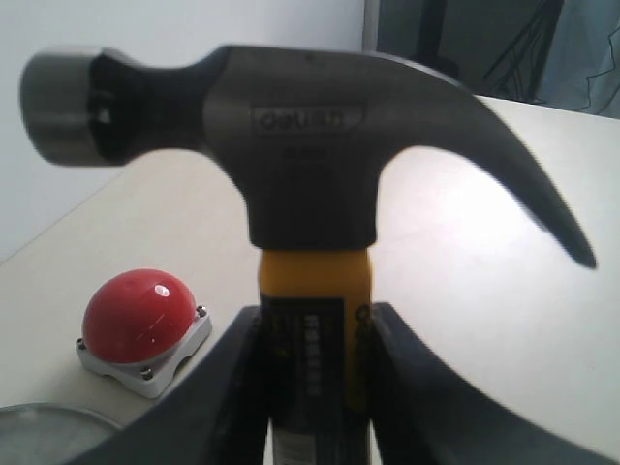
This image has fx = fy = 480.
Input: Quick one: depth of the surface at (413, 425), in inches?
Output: 2.7
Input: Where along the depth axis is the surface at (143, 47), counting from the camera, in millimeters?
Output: 612
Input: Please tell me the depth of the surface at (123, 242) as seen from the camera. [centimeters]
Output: 53.4
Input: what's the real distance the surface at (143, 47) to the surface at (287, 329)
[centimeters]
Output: 60.3
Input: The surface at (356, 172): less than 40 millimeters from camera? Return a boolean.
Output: false
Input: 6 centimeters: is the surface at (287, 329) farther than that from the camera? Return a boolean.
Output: true
